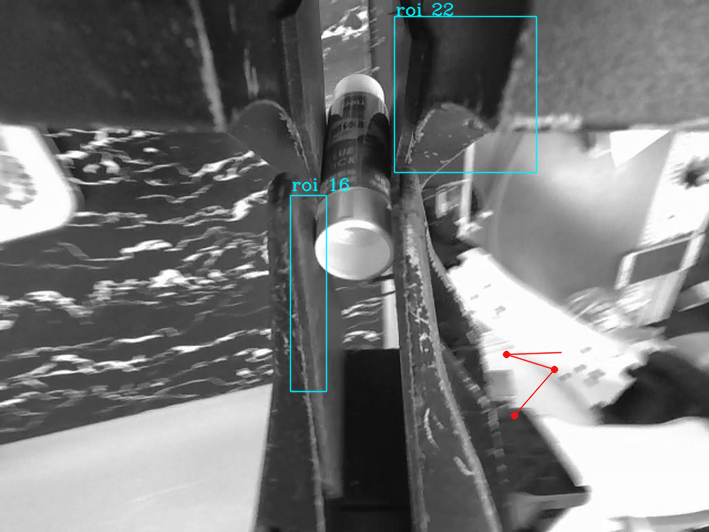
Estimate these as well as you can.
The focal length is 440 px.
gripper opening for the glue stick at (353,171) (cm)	1.7
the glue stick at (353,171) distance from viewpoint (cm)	10.5
